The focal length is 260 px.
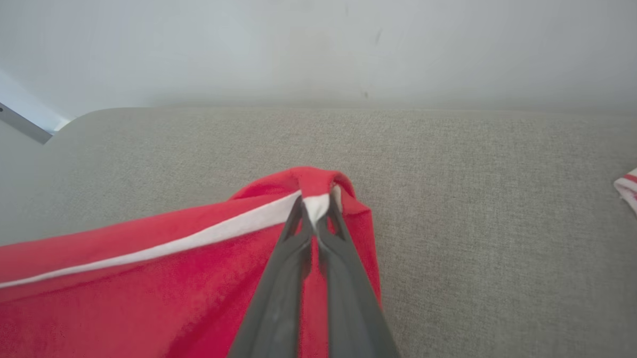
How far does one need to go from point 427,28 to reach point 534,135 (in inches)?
7.02

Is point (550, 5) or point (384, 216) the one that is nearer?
point (384, 216)

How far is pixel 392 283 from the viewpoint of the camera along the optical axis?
6.34 inches

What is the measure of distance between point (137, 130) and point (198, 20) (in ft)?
0.59

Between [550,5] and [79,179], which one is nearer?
[550,5]

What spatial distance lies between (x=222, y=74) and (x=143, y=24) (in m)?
0.14

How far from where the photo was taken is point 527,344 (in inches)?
4.87

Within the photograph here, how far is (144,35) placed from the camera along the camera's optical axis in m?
0.44

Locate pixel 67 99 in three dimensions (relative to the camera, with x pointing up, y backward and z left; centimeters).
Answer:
(20.1, -66.6, 63.5)

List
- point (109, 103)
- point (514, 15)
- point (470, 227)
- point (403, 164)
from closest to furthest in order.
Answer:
point (470, 227) < point (403, 164) < point (514, 15) < point (109, 103)

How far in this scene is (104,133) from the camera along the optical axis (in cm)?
39.8

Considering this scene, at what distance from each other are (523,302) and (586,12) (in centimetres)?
29.4

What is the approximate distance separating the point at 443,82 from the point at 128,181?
1.332ft

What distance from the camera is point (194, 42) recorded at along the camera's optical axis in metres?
0.43

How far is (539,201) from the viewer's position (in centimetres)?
16.7

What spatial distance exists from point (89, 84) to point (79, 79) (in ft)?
0.07

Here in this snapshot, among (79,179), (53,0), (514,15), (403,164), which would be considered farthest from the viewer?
(53,0)

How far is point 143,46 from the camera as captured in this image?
461 mm

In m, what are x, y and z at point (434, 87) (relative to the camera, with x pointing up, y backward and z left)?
(0.125, -0.359, -0.158)

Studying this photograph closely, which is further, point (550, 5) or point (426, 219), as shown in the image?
point (550, 5)

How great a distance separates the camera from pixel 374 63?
1.180ft

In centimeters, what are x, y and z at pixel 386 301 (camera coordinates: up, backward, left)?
(-7.5, -15.5, -4.2)

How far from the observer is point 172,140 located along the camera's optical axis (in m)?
0.33
